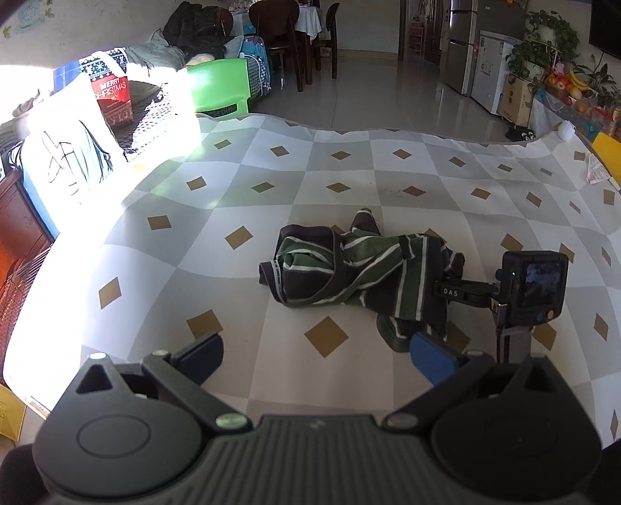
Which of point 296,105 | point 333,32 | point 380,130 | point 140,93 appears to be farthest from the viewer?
point 333,32

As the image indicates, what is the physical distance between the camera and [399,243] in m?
0.340

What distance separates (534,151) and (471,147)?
26.7 cm

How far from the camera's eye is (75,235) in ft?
1.409

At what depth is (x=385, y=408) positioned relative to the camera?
0.301 m

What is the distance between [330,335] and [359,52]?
4.488m

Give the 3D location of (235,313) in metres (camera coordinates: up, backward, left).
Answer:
(-0.065, -0.402, 0.116)

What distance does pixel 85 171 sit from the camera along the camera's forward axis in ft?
1.567

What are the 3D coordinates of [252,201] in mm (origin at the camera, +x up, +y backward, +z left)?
(142, -597, 138)

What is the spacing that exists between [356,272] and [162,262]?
0.320 meters

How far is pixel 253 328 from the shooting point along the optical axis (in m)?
0.382

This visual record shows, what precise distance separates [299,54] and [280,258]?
2317 millimetres

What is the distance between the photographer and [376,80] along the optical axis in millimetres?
2436

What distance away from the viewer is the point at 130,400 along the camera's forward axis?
0.197ft

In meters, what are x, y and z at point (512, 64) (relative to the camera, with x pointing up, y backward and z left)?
(1.505, -1.353, -1.448)

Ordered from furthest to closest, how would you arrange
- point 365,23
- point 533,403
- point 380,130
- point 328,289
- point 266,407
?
point 365,23 > point 380,130 > point 328,289 > point 266,407 > point 533,403

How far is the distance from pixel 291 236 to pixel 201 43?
6.079 ft

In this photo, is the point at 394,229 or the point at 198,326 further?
the point at 394,229

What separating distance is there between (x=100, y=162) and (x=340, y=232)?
1.964ft

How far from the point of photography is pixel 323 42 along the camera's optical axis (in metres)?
2.133

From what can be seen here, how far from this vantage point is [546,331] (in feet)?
1.114

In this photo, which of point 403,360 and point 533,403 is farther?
point 403,360

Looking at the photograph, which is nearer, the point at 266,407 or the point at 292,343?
the point at 266,407
